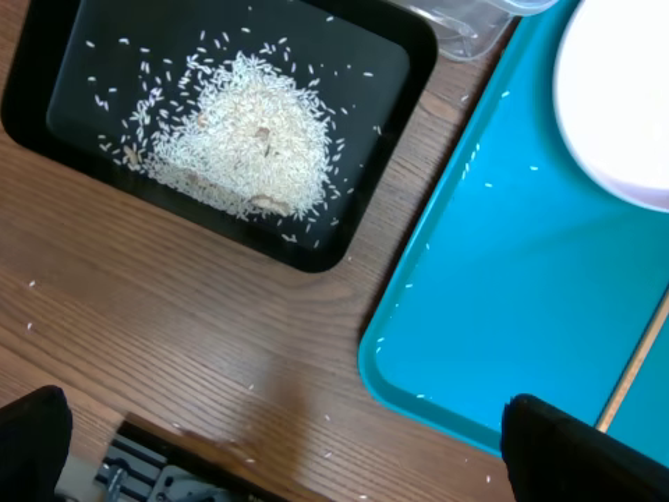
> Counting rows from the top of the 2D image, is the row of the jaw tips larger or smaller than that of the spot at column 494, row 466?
Smaller.
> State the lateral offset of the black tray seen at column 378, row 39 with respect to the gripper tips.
Right 6.5 centimeters.
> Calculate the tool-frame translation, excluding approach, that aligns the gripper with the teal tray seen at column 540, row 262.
Right 19.5 centimeters and down 8.8 centimeters.
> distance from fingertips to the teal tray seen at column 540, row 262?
32.1 centimeters.
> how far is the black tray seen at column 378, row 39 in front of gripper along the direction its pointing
29.0 centimeters.
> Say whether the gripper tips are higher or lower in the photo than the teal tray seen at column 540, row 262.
Lower.
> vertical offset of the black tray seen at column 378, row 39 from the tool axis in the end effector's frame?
Up 6.7 centimeters.
